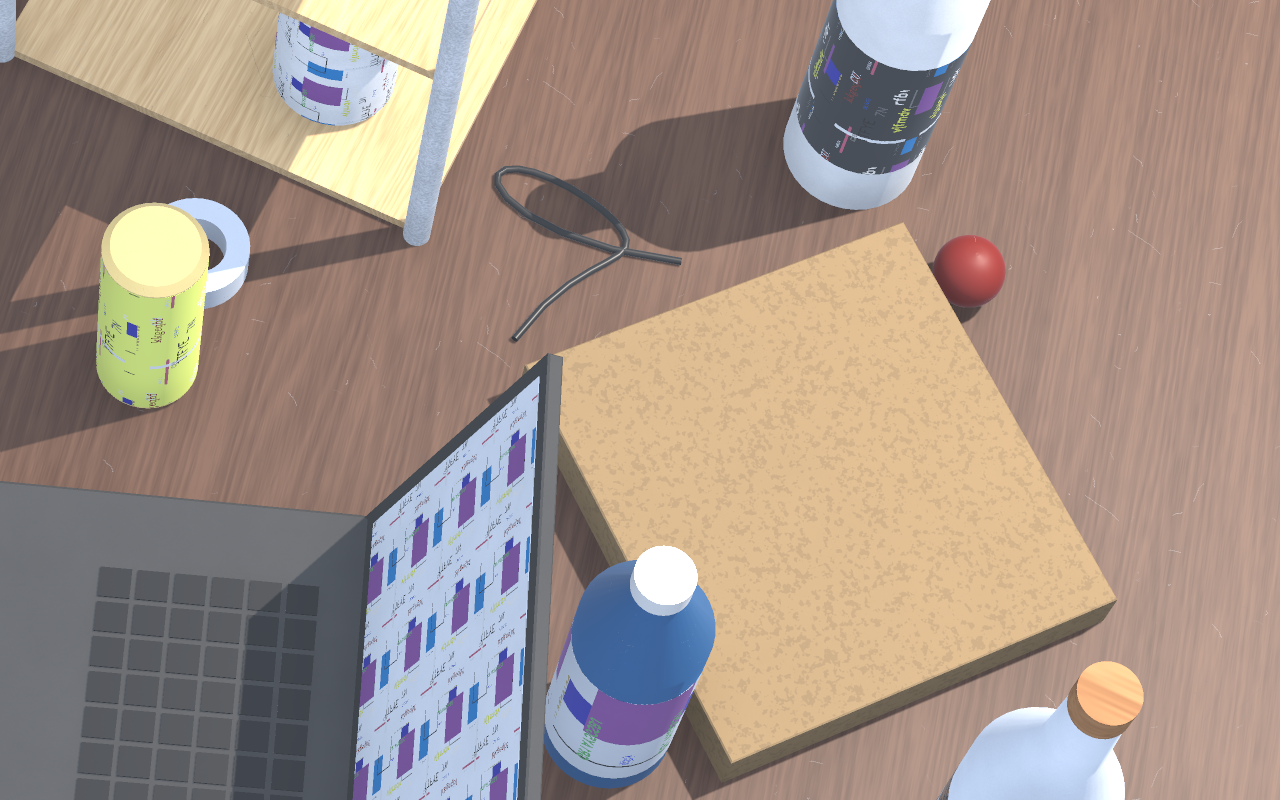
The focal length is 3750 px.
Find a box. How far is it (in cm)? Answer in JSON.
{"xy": [825, 494], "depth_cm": 195.9}
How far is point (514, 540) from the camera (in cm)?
174.5
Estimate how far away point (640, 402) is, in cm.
196.6
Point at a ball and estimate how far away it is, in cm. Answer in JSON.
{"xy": [969, 270], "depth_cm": 202.3}
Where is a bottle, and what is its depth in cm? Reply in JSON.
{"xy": [628, 669], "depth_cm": 177.4}
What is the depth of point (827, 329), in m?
2.00
